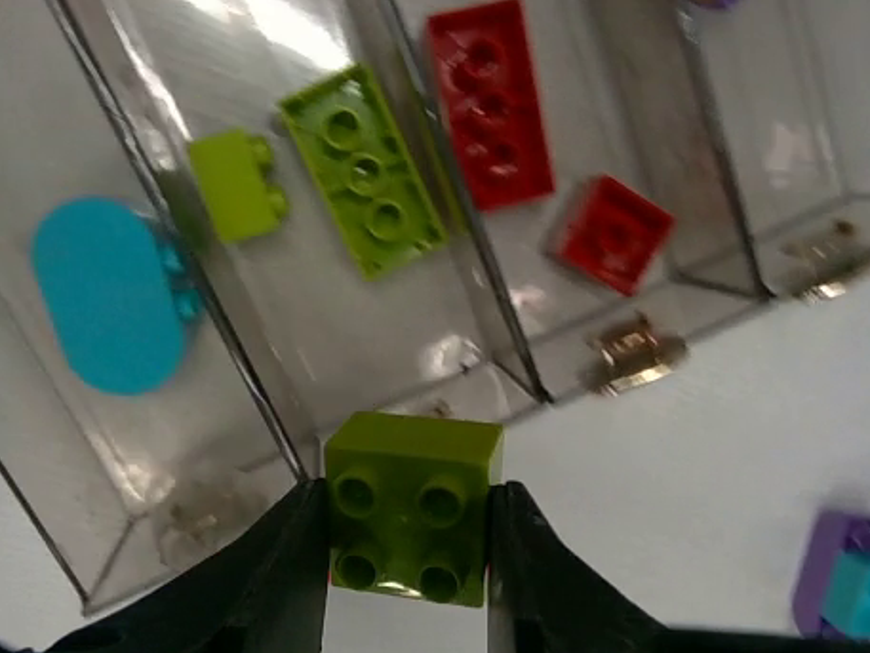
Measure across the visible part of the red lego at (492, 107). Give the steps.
Actual size ~ 6.4 cm
Edges: (471, 6), (513, 205)
Apparent size = sqrt((513 - 471)**2 + (205 - 6)**2) = 203 px
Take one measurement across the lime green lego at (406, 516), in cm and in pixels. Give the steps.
Actual size ~ 3.4 cm
Edges: (397, 593), (418, 417)
Apparent size = sqrt((418 - 397)**2 + (593 - 417)**2) = 177 px
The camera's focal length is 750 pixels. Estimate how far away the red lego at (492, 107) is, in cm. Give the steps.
Depth = focal length * actual size / apparent size = 750 * 6.4 / 203 = 23.6 cm
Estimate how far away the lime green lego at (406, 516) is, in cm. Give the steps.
Depth = focal length * actual size / apparent size = 750 * 3.4 / 177 = 14.4 cm
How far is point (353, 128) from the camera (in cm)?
24.0
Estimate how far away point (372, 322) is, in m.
0.28
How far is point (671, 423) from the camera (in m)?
0.31
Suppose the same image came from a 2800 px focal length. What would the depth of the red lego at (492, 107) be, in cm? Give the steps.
Depth = focal length * actual size / apparent size = 2800 * 6.4 / 203 = 88.3 cm
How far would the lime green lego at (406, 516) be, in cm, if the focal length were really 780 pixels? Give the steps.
Depth = focal length * actual size / apparent size = 780 * 3.4 / 177 = 15.0 cm
